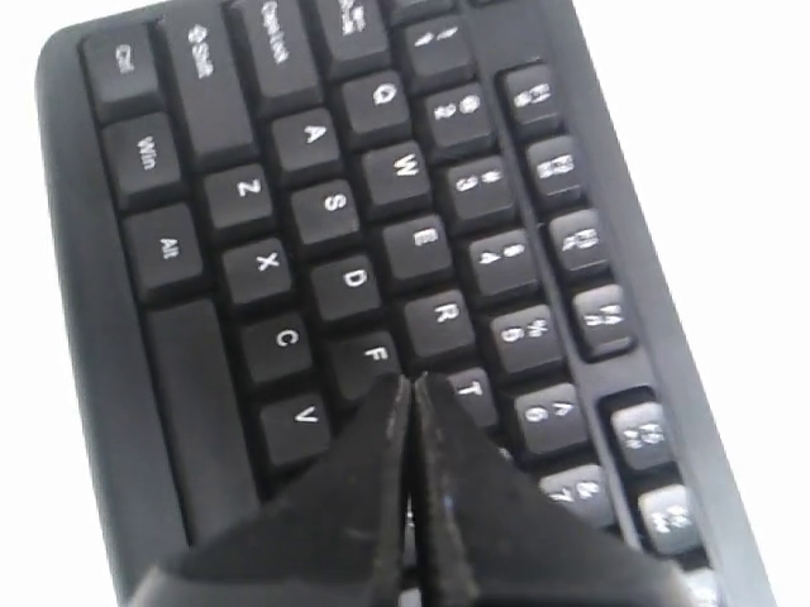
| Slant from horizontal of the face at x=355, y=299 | 1° |
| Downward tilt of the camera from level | 84° |
